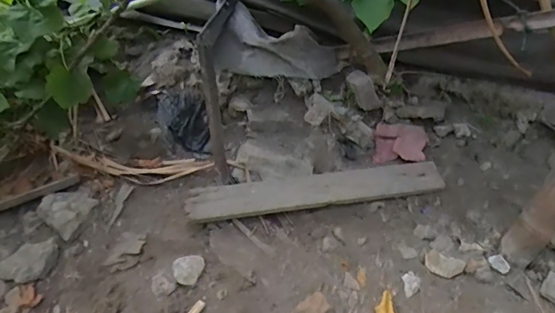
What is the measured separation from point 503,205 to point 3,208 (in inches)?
44.08

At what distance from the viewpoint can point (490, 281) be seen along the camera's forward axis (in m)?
0.90

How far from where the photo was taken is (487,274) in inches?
35.68

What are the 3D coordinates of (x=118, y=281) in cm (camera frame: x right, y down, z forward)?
(-32.4, 25.5, 93.1)

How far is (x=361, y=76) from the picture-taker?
119.9 centimetres

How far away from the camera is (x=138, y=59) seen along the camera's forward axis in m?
1.41

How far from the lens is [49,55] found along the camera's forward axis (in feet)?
3.47

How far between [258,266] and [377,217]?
0.29 m

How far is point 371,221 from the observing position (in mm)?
1013

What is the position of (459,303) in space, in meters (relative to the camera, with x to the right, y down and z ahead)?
(0.350, 0.281, 0.874)

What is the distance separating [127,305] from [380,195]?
1.933 ft

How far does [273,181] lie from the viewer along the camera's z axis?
107.1cm

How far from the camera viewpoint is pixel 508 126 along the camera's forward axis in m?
1.15

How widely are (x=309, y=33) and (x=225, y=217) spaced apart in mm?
541

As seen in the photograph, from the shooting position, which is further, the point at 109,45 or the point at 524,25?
the point at 109,45

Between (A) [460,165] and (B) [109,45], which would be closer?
(A) [460,165]

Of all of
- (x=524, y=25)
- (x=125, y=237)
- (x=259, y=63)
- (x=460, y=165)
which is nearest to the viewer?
(x=524, y=25)

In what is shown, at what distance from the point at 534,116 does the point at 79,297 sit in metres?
1.13

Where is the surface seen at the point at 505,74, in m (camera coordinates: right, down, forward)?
(0.575, -0.207, 1.148)

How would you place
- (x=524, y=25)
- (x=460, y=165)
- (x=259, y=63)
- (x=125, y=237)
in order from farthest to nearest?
(x=259, y=63) > (x=460, y=165) > (x=125, y=237) > (x=524, y=25)

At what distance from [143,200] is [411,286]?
634mm

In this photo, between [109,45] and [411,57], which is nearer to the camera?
[411,57]

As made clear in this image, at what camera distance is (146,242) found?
3.216ft
